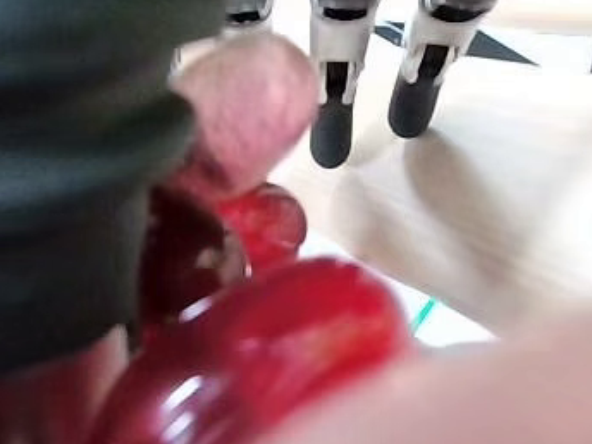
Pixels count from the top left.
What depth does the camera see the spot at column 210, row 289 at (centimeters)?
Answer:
9.7cm.
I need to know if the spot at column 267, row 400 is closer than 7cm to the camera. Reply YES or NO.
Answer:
NO.
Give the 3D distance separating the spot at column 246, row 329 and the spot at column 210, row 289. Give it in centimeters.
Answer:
1.1cm.
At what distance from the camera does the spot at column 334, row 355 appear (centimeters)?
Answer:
9.9cm.
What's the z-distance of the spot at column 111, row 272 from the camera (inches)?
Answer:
2.7in.
